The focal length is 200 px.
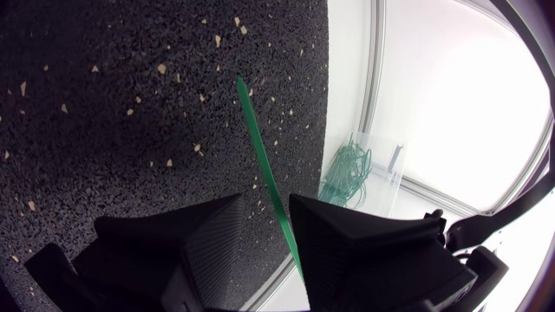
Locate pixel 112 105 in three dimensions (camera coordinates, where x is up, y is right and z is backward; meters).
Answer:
(0.019, -0.074, -0.070)

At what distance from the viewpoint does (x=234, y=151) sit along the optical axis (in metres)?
0.16

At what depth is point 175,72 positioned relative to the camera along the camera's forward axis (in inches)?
3.62

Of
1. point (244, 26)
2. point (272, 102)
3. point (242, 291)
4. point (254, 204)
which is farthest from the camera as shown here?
point (242, 291)

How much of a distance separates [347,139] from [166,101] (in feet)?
1.65

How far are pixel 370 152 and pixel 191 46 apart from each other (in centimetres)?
48.3

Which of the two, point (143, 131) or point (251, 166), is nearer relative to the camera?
point (143, 131)

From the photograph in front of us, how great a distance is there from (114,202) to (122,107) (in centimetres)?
5.4

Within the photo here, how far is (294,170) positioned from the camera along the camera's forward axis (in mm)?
268

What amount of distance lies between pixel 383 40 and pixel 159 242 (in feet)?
2.03

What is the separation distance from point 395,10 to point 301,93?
48.4 cm

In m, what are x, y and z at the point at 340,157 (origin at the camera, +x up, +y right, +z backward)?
(-0.028, 0.176, -0.468)

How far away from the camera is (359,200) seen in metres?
0.36

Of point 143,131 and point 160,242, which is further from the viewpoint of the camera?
point 143,131

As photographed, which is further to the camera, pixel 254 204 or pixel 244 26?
pixel 254 204

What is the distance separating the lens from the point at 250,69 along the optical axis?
0.14 metres

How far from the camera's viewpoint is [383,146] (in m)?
0.47

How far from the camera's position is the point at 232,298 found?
0.29 metres

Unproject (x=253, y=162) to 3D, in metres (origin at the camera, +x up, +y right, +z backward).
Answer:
(-0.015, -0.015, -0.183)

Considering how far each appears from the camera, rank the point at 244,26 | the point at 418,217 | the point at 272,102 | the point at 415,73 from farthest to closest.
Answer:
the point at 418,217 → the point at 415,73 → the point at 272,102 → the point at 244,26

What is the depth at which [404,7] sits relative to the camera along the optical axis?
344 millimetres

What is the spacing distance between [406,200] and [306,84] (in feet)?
2.33

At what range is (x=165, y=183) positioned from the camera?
111 millimetres
